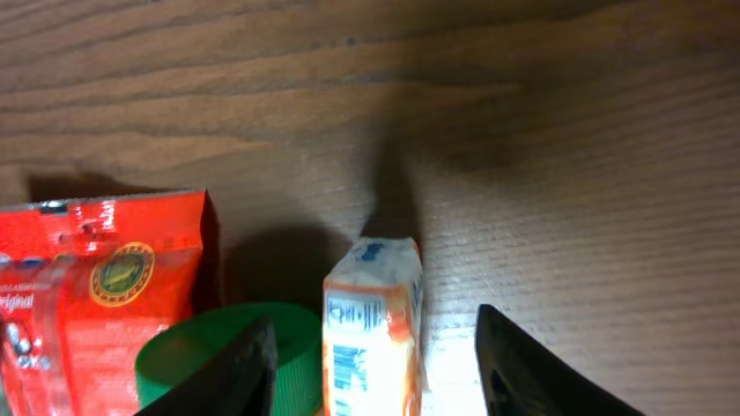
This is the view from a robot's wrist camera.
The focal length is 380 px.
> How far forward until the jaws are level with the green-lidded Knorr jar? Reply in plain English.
2.3 centimeters more.
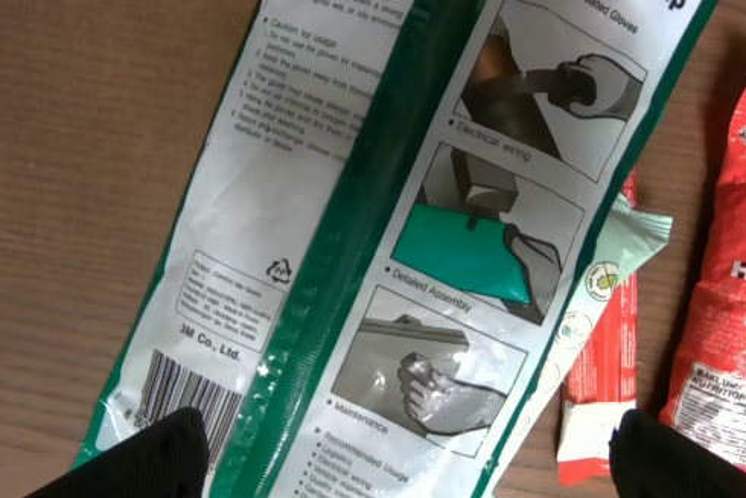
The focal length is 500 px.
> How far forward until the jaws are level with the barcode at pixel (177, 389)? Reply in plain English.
5.5 centimeters more.
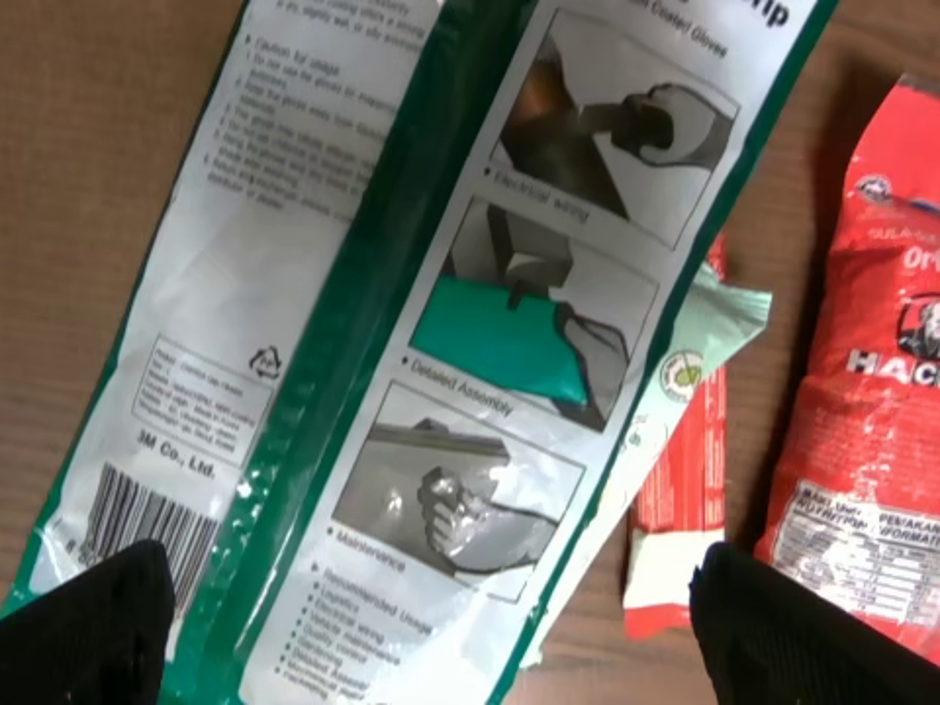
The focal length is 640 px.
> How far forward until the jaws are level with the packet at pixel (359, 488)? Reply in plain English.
5.5 centimeters more.
